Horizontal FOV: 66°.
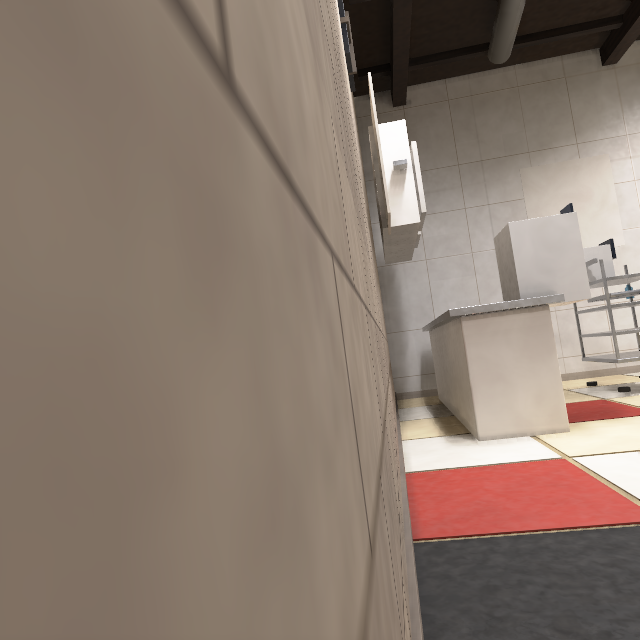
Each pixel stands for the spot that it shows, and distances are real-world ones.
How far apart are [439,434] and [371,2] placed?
4312mm

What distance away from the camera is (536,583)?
1.328 m

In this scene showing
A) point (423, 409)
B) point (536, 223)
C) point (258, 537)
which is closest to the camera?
point (258, 537)

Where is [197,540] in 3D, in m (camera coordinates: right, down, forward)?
(-0.023, 0.041, 0.091)

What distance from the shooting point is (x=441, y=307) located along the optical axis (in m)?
6.456

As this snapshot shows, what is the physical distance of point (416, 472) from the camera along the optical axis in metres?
2.685

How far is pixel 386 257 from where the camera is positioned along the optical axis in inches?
203.92

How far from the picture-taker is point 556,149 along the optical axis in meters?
6.362

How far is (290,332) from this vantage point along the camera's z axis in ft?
0.665

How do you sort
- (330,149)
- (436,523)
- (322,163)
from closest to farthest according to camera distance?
(322,163)
(330,149)
(436,523)

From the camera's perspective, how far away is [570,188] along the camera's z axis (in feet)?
20.682

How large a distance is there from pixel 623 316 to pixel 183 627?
7150 millimetres

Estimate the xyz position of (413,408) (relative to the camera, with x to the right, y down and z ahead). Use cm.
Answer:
(102.7, 97.2, 538.7)

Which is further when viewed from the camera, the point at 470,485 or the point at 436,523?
the point at 470,485

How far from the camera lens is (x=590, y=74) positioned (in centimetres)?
635.5

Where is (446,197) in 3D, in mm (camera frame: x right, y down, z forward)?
(1684, -1631, 6530)

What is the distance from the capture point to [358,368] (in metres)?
0.556

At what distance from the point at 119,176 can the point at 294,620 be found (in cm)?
13.5

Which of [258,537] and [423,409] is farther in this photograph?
[423,409]

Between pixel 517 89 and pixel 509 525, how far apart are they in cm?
635.0

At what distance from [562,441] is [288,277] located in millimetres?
3174

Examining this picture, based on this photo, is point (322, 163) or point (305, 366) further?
point (322, 163)

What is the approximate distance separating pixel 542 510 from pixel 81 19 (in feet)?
6.986
